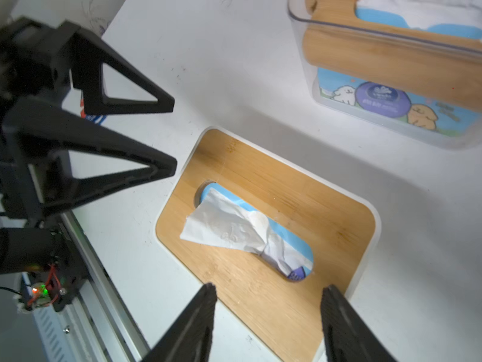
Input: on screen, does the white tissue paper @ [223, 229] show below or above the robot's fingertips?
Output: The white tissue paper @ [223, 229] appears above the robot's fingertips in the picture.
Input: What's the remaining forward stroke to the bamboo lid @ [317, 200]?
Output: Close to 6.8 cm.
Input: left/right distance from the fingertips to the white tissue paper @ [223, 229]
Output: Something like 3.3 cm to the left.
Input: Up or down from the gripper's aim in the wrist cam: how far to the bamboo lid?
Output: Looks like 0.6 cm up.
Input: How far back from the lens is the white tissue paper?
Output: I'd say 16.1 cm.
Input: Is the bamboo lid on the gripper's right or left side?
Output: It's right for the bamboo lid.
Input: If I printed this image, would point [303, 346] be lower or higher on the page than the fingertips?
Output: In the image, point [303, 346] appears lower than the fingertips.
